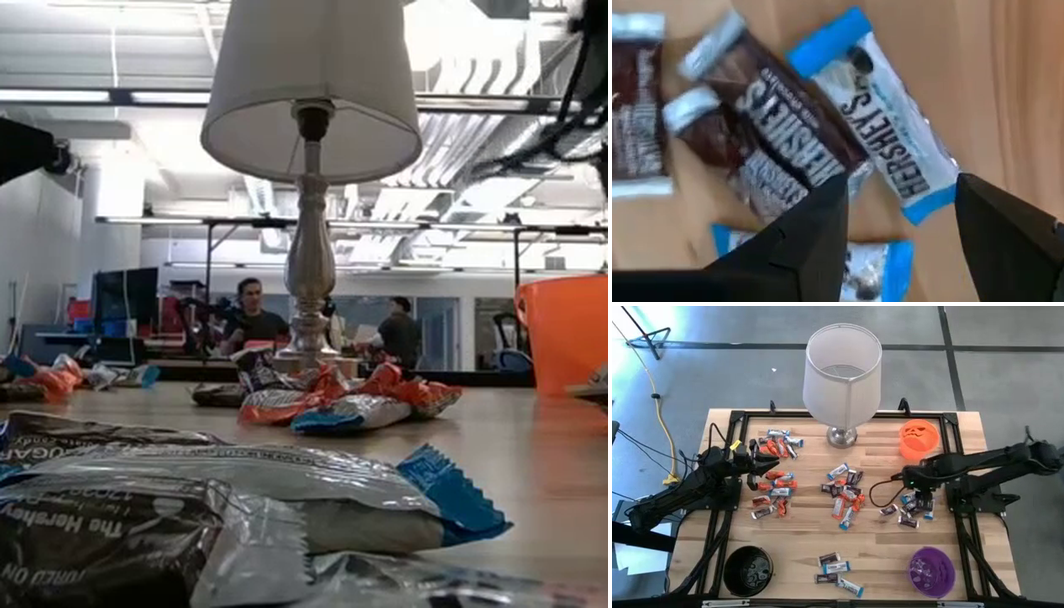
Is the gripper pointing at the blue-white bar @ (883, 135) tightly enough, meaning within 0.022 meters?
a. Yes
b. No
a. Yes
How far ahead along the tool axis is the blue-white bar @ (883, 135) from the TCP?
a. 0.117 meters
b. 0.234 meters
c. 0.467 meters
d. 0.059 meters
d. 0.059 meters
